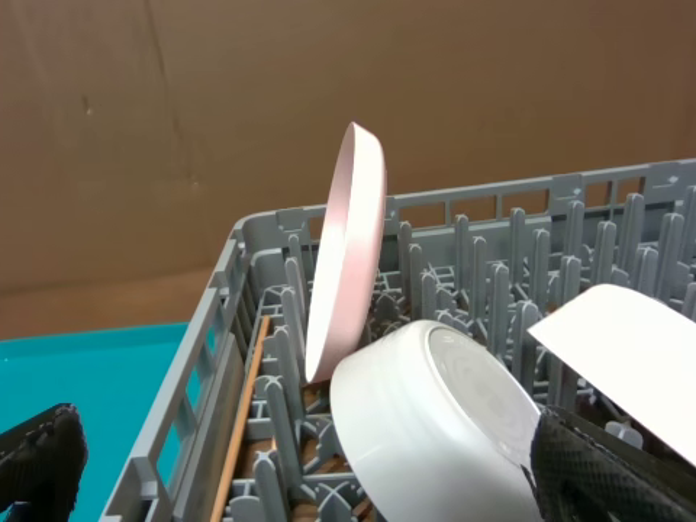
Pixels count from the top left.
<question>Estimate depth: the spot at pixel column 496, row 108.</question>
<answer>I'd say 57.0 cm.</answer>
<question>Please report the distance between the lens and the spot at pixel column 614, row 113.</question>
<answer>58.2 cm, roughly.</answer>
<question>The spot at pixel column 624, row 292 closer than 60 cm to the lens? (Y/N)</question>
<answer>Y</answer>
